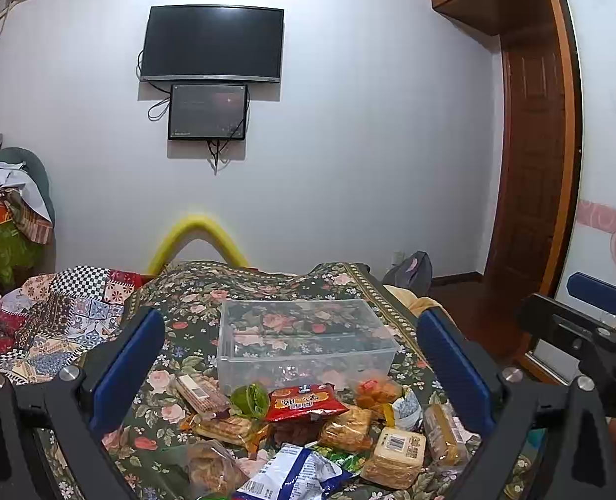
**Of the patchwork quilt @ (42, 317) and the blue-white bag @ (291, 478), which sits deeper in the scene?**
The patchwork quilt.

**Roughly how far is the patchwork quilt @ (42, 317) from the red chip bag @ (303, 402) in the actual scene? Report lengths in cm. Write numbers in words.**
Ninety-six centimetres.

**How far is the square cracker pack @ (393, 453) from where the picture was taken? Report lengths in cm. Write numbers in words.**
Twenty-five centimetres.

**How far away does point (379, 275) sit from the point where this was shot? Report lengths in cm. Write numbers in words.**
Two hundred centimetres.

**Out of the yellow foam arch @ (196, 224) and the floral bedspread @ (191, 292), which one is the farther away?**
The yellow foam arch.

**The square cracker pack @ (393, 453) and point (173, 291): distance? Report lengths in cm. Write numbers in words.**
Sixty-one centimetres.

